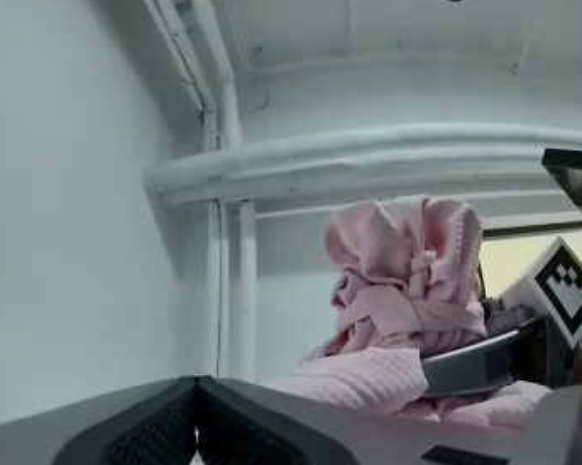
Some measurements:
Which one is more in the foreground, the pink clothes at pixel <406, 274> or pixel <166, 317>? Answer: pink clothes at pixel <406, 274>
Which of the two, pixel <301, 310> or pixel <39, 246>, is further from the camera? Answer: pixel <301, 310>
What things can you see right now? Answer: Pink fabric, white pipes, pale walls, a black-and-white square marker, dark gripper fingers
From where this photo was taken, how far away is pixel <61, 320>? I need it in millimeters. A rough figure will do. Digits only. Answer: 534
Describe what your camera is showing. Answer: A bundle of pink fabric is held up by a dark gripper-like device in a room with pale walls and white pipes, with dark textured fingers at the bottom edge.
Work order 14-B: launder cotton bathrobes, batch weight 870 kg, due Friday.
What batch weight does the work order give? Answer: 870 kg
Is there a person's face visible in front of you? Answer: No, no face can be seen.
